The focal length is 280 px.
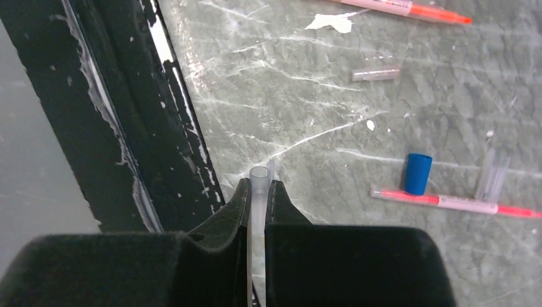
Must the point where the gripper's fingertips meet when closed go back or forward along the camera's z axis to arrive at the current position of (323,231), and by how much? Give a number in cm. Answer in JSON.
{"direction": "back", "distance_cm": 11.4}

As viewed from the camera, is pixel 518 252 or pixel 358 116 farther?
pixel 518 252

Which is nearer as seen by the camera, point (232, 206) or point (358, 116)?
point (232, 206)

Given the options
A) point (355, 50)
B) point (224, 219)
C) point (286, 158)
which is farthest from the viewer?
point (286, 158)

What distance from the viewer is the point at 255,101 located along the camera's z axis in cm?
22.0

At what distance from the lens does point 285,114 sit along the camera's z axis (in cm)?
22.2

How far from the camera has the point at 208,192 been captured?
0.239 meters

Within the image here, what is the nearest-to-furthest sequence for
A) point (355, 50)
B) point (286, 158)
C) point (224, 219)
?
point (224, 219), point (355, 50), point (286, 158)

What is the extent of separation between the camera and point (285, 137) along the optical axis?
226 mm

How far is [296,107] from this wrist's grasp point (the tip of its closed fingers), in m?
0.092

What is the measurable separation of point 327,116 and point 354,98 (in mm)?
25

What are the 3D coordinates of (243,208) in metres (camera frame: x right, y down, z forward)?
(-0.012, 0.020, 0.101)

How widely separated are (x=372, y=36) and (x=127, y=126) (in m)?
0.206

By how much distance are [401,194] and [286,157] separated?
0.327 feet

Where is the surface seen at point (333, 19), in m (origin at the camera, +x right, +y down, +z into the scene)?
(0.042, -0.098, 0.204)

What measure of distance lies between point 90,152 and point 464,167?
31.0 centimetres

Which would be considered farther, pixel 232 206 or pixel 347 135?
pixel 347 135

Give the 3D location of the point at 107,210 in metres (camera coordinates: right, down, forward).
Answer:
(-0.149, 0.052, 0.243)

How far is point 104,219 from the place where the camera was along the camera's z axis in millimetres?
245

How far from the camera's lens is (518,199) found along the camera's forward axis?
0.229 m

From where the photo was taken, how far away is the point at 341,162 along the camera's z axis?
22.9 centimetres

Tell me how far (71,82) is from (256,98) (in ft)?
0.487

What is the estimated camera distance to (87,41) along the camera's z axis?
212 millimetres

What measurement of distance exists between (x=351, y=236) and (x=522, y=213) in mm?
276

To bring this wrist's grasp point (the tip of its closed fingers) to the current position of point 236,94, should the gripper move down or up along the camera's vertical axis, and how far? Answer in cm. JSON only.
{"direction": "up", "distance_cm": 6.4}

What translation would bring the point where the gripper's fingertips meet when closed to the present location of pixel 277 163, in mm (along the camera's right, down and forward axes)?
(7, -9, 82)

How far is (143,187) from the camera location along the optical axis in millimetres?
238
